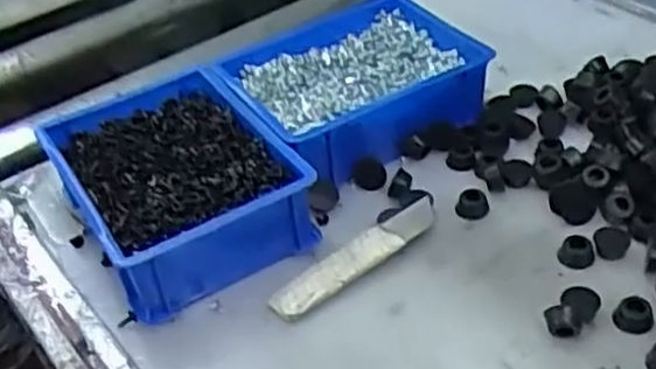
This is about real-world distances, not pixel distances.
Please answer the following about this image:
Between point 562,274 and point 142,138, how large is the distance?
0.328 meters

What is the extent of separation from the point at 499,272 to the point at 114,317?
26.6 centimetres

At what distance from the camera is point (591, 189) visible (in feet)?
1.889

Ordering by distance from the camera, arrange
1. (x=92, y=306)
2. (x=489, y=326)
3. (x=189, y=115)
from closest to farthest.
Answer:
(x=489, y=326) → (x=92, y=306) → (x=189, y=115)

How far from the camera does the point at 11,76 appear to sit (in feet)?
2.785

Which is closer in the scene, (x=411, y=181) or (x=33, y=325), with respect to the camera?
(x=33, y=325)

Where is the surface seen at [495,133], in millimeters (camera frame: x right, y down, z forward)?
(134, -41, 627)

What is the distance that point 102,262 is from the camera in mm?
591

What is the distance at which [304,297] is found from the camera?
0.530 meters

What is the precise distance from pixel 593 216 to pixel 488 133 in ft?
0.375

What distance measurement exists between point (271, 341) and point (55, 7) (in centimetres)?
57.0

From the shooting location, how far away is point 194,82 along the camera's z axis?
660 mm

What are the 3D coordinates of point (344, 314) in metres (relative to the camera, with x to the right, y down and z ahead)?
(0.011, 0.087, 0.522)

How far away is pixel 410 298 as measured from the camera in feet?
1.737

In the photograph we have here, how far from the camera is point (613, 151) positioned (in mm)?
582

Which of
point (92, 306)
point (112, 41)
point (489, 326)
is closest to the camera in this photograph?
point (489, 326)

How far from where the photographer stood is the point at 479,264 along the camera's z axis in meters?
0.549

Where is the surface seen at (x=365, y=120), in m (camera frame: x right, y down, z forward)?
(0.029, -0.048, 0.600)

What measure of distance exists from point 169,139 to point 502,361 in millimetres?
301

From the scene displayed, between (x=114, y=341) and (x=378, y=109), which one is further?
(x=378, y=109)

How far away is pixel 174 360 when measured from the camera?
512mm

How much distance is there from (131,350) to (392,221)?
7.88 inches

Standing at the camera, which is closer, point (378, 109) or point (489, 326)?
point (489, 326)
